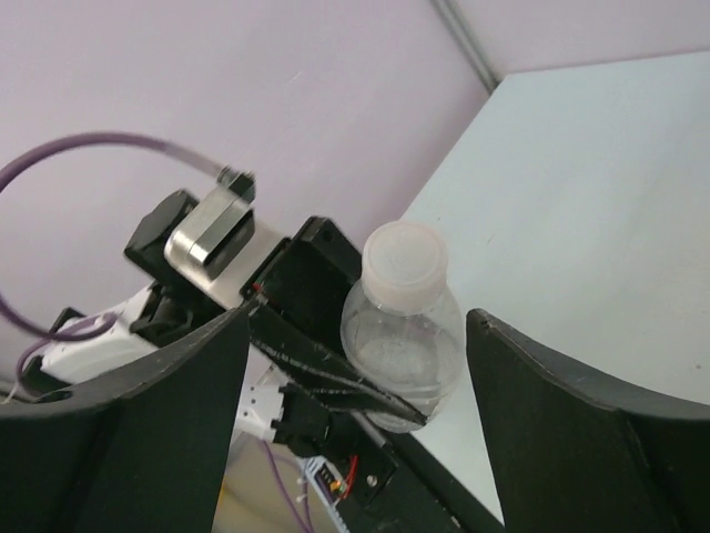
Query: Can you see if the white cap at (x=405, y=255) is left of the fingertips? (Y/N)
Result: N
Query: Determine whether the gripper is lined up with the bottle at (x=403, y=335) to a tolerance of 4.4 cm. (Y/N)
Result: N
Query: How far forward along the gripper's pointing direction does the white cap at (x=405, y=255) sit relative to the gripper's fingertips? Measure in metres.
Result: 0.026 m
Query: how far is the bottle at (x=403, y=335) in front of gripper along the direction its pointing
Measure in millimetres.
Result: 36 mm
